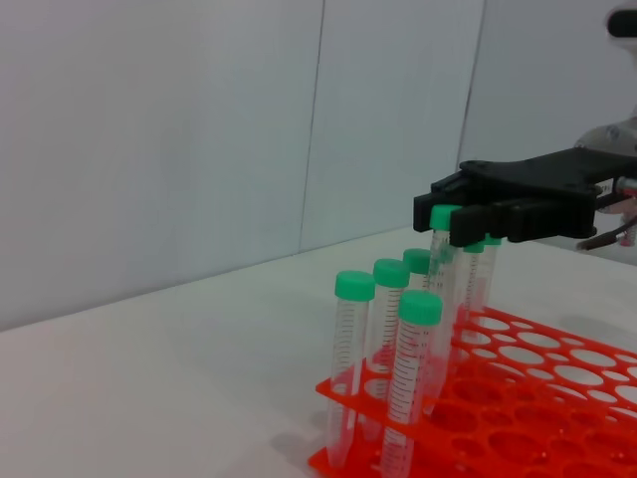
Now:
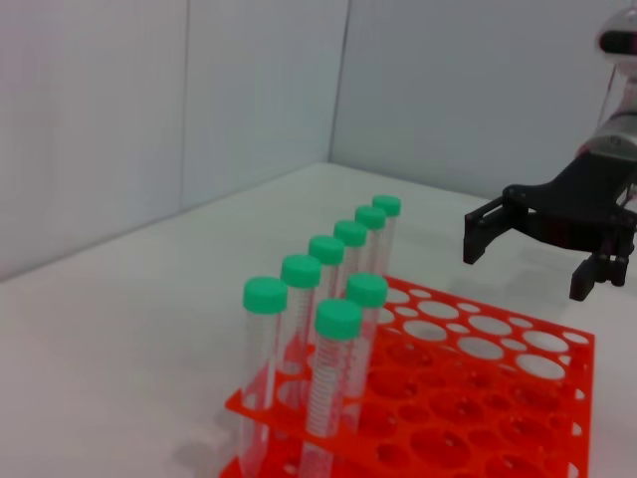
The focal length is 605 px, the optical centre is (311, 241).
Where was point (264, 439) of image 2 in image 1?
[350, 427]
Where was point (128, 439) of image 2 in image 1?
[231, 423]
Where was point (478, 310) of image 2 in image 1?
[581, 344]
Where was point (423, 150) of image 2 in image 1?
hidden
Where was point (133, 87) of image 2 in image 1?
[265, 136]
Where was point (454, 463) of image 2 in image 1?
[532, 462]
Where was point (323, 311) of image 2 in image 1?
[405, 298]
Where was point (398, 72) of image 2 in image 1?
[519, 134]
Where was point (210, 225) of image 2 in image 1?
[324, 265]
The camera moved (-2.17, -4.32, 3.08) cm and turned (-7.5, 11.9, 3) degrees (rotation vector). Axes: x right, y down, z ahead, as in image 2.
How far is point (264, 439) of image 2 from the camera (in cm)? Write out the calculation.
Match in image 1: (350, 427)
Lens distortion: small
Corrected for the turn = (350, 427) rotated by (7.5, -11.9, -3) degrees = (232, 345)
Shift in y = 345 − 439 = -94 px
Pixels from centre = 345 − 241 = 104 px
Depth = (focal length × move down − pixels from centre × move ahead) / shift = (605 × (-4.32) − 104 × 3.08) / (-94) = (-2613.6 − 320.32) / (-94) = -2933.92 / (-94) = 31.2 cm
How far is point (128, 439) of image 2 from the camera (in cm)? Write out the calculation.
Match in image 1: (231, 423)
Lens distortion: small
Corrected for the turn = (231, 423) rotated by (7.5, -11.9, -3) degrees = (110, 353)
Shift in y = 353 − 439 = -86 px
Pixels from centre = 353 − 241 = 112 px
Depth = (focal length × move down − pixels from centre × move ahead) / shift = (605 × (-4.32) − 112 × 3.08) / (-86) = (-2613.6 − 344.96) / (-86) = -2958.56 / (-86) = 34.4 cm
